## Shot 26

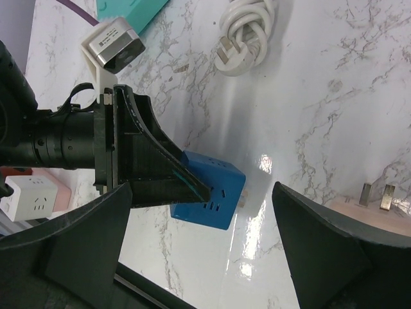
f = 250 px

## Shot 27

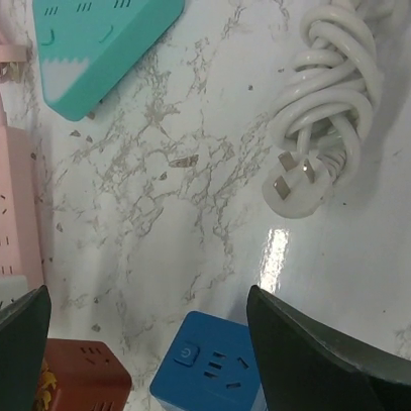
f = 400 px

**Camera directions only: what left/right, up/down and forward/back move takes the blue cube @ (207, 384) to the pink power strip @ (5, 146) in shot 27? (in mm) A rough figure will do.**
Left: 167 mm, then up: 168 mm, then forward: 146 mm

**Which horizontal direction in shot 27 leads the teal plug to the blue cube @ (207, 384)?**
Right

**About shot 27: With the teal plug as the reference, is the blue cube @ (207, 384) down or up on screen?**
Down

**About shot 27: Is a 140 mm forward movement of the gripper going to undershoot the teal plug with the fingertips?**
Yes

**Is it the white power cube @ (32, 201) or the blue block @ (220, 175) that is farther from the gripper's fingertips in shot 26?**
The white power cube

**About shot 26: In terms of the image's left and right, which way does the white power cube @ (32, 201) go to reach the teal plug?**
Right

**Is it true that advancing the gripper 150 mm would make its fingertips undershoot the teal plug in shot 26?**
Yes

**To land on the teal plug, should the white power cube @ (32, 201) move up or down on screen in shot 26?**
Up

